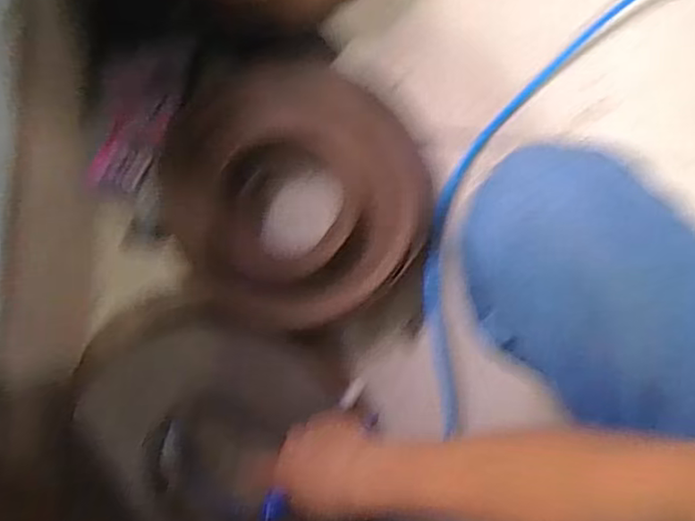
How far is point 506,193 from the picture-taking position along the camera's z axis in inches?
15.48

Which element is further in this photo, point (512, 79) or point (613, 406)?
point (512, 79)

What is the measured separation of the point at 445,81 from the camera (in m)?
0.763

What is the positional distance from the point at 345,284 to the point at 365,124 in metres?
0.168

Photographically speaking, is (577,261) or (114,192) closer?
(577,261)

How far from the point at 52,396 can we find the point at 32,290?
12.1 centimetres

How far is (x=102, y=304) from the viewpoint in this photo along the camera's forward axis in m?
0.798

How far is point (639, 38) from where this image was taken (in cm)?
73.3

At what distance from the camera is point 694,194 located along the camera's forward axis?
736 millimetres

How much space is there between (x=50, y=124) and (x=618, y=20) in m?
0.606

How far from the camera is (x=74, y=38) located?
69.0cm

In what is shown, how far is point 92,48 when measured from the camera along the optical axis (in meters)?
0.722

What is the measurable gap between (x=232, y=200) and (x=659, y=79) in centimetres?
48.9

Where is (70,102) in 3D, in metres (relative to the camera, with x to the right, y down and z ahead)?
(-0.273, -0.156, 0.695)

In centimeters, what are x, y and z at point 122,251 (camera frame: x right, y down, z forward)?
(-24.7, -0.8, 76.4)

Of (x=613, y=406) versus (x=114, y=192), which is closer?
(x=613, y=406)

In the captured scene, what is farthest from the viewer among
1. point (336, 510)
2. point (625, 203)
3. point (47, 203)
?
point (47, 203)

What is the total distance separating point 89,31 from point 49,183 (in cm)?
16.3

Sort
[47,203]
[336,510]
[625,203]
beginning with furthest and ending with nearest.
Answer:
1. [47,203]
2. [336,510]
3. [625,203]

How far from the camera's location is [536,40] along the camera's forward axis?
0.764m

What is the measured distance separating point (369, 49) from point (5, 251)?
1.390 ft

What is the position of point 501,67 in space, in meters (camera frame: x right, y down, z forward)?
(0.178, -0.220, 0.766)

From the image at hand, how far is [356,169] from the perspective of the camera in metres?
0.705
